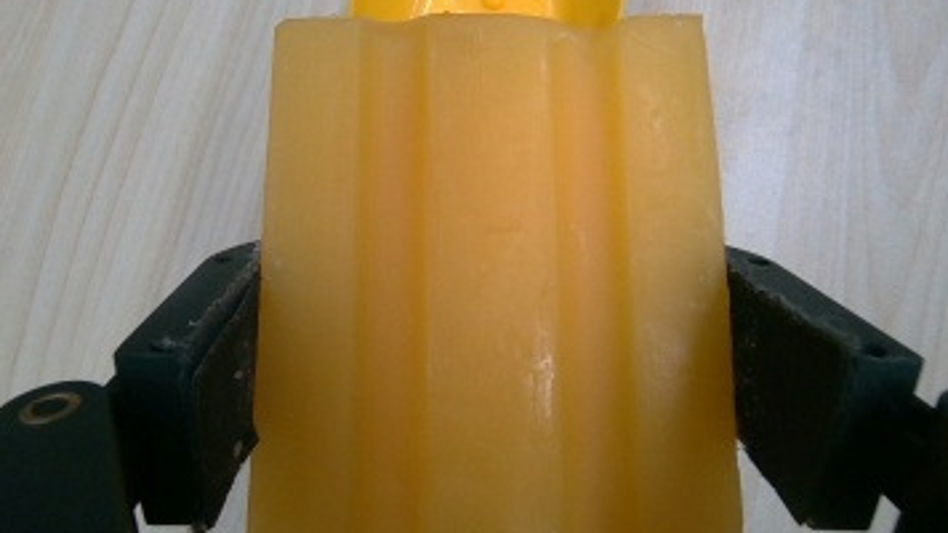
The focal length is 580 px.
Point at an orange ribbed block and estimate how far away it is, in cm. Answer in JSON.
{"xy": [496, 393], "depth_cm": 7.5}
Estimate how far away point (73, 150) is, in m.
0.232
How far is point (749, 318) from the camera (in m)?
0.080
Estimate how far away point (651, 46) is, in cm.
8.4
